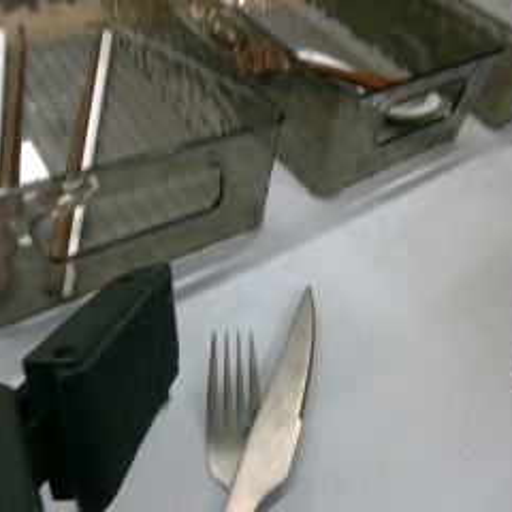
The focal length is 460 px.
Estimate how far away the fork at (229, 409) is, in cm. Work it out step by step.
True size ~ 2.1 cm
Edge pixels: (208, 409), (254, 409)
Size in pixels = 254 - 208 = 46 px
Depth = focal length * true size / size in pixels = 460 * 2.1 / 46 = 21.0 cm
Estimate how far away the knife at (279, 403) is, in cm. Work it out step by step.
True size ~ 1.7 cm
Edge pixels: (265, 398), (301, 411)
Size in pixels = sqrt((301 - 265)**2 + (411 - 398)**2) = 38 px
Depth = focal length * true size / size in pixels = 460 * 1.7 / 38 = 20.6 cm
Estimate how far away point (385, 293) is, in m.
0.26
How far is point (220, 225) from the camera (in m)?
0.25
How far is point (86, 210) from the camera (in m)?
0.26
